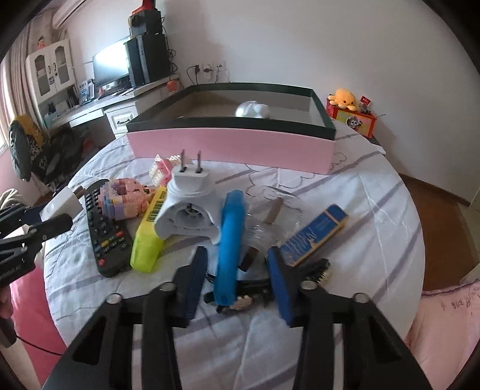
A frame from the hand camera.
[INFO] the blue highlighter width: 1.3 centimetres
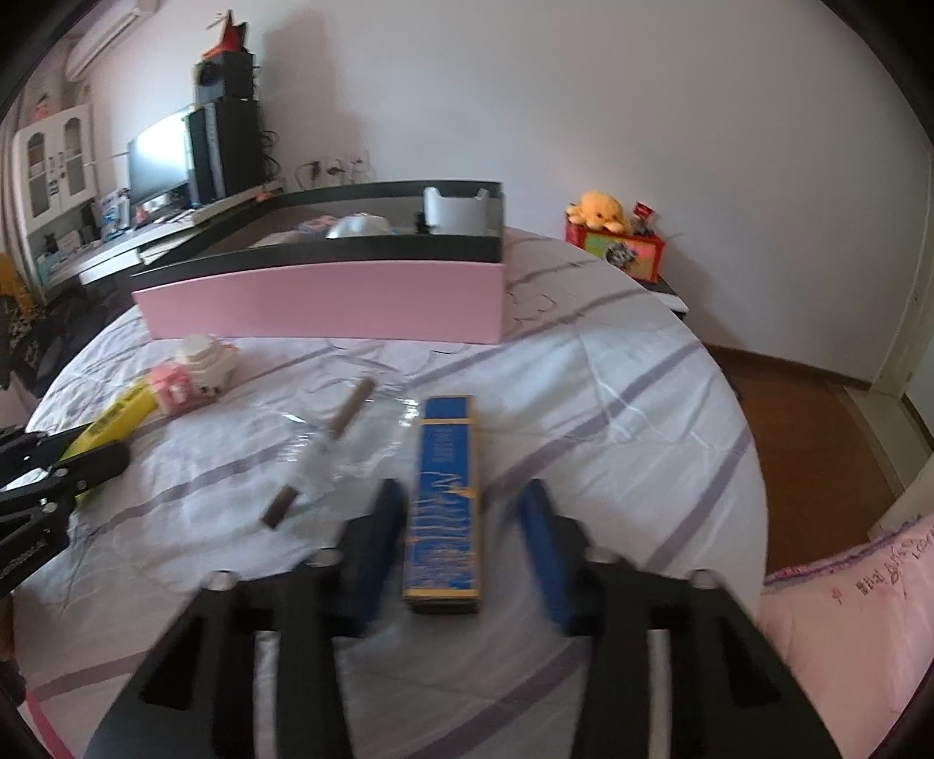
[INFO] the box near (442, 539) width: 1.9 centimetres
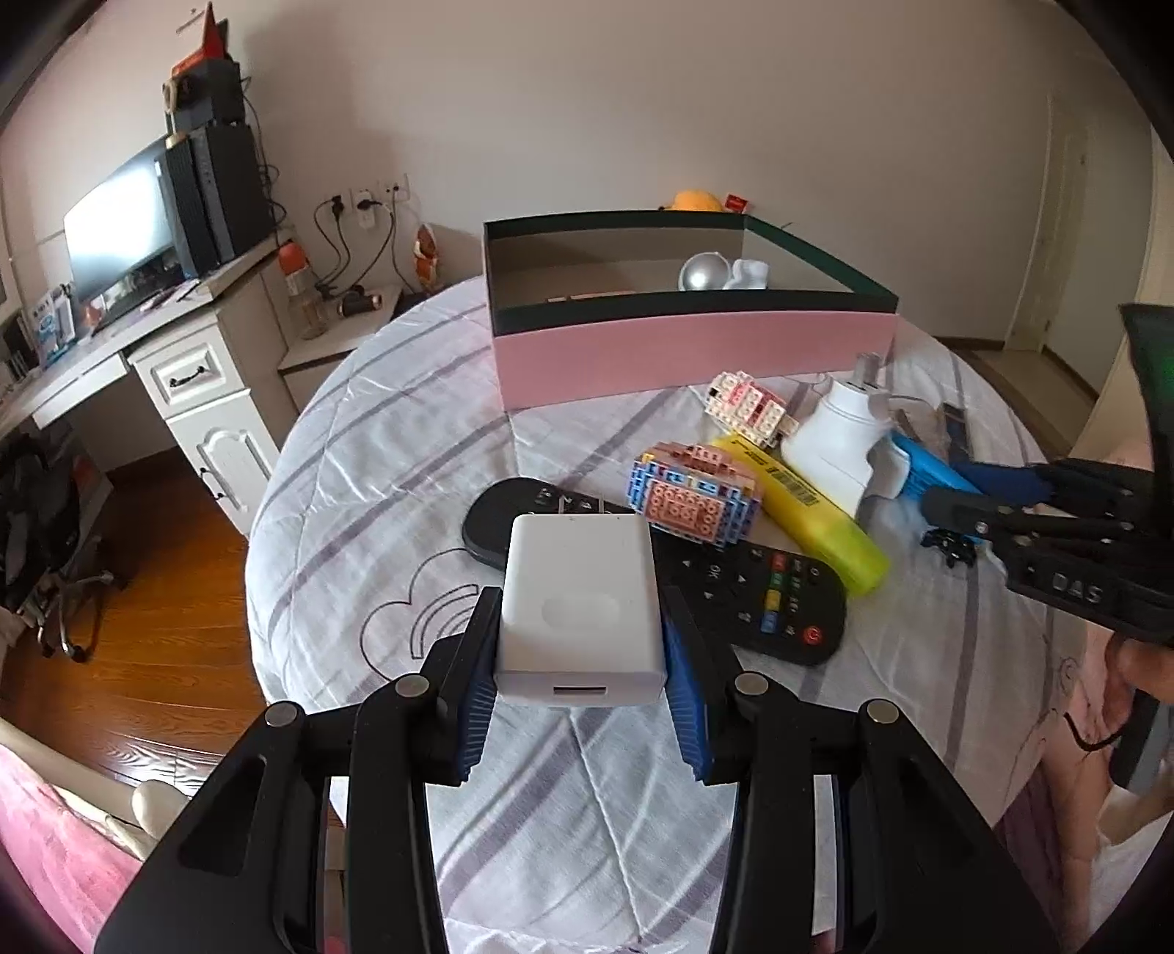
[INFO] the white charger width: 3.6 centimetres
